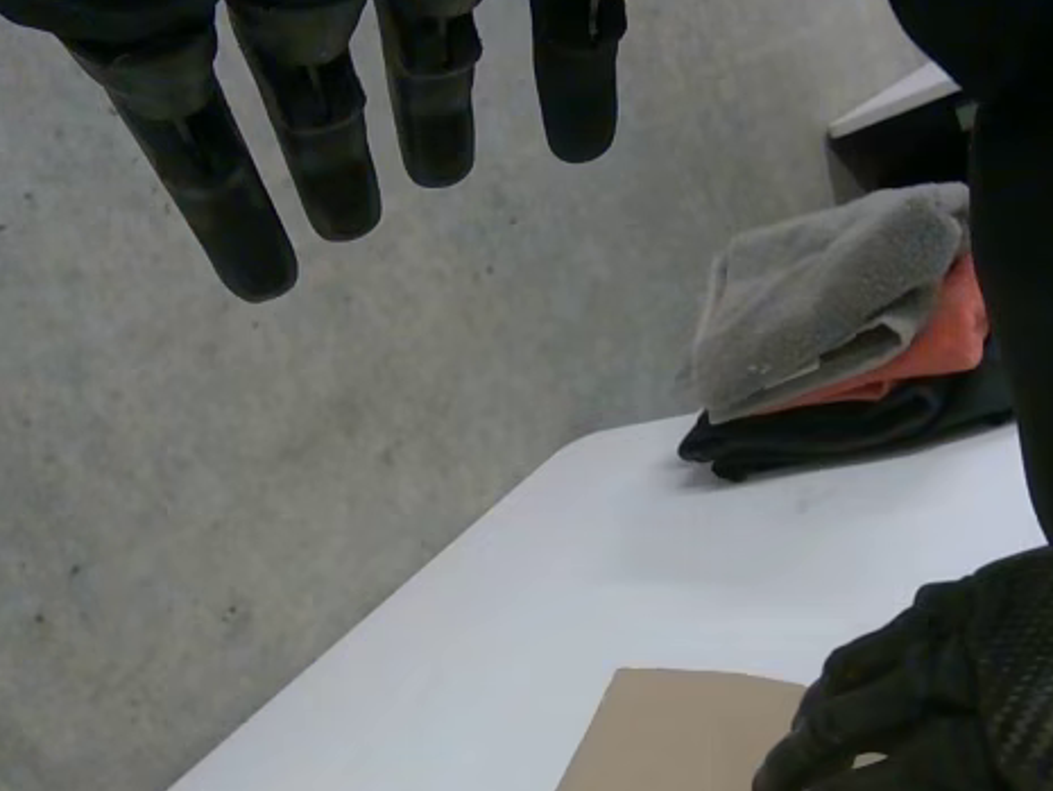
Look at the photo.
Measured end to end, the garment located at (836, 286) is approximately 7.5 inches.
